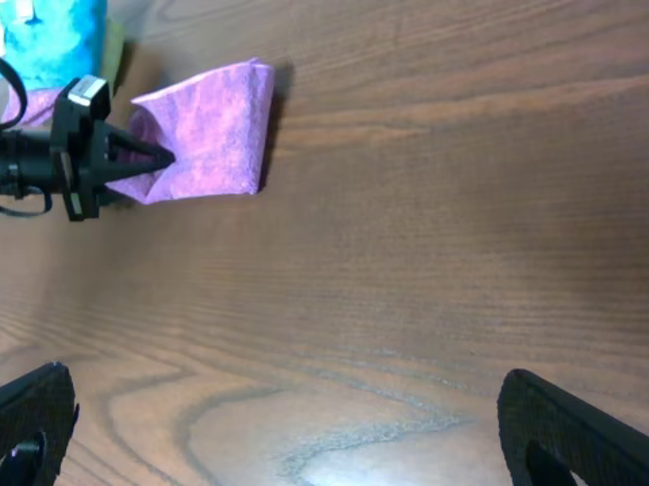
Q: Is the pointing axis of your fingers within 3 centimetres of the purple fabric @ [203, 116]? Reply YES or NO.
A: NO.
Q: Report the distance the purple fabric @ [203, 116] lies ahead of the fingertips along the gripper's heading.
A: Roughly 31.9 centimetres.
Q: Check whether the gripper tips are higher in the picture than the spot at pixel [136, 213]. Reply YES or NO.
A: NO.
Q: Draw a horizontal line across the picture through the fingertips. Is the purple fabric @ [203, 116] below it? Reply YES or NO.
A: NO.
